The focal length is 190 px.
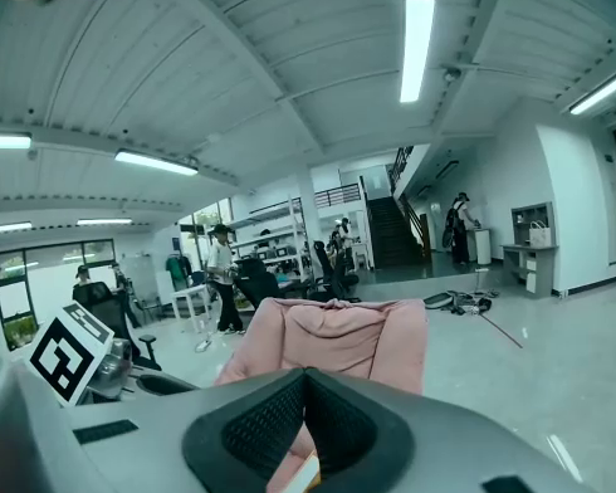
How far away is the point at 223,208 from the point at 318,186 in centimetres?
275.4

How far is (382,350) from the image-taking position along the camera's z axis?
0.417m

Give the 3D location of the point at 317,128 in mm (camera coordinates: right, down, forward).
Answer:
(139, -1751, 2639)

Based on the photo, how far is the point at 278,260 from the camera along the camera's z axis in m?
3.068

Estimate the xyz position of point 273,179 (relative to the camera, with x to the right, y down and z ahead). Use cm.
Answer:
(-62.9, -124.6, 341.9)

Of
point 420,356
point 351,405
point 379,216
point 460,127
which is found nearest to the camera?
point 351,405

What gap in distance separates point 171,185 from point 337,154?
9.983ft

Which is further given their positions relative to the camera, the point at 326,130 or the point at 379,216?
the point at 379,216

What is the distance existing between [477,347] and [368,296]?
201.4 centimetres

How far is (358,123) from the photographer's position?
103.24 inches

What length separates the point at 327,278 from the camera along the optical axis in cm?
280.7

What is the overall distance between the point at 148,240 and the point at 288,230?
13.298ft

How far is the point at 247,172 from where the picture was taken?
3.533m

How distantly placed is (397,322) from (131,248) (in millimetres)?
5756

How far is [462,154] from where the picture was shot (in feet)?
10.663

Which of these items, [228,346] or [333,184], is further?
[333,184]

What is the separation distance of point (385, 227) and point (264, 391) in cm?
542.6

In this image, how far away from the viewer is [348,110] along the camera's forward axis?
2291 mm

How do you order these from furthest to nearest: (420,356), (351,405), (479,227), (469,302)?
(479,227), (469,302), (420,356), (351,405)

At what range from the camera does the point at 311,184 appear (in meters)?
3.239

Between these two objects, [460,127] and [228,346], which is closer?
[228,346]

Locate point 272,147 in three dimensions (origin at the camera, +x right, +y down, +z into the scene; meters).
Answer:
(-0.568, -1.601, 2.912)

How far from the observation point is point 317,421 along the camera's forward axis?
2.90 inches
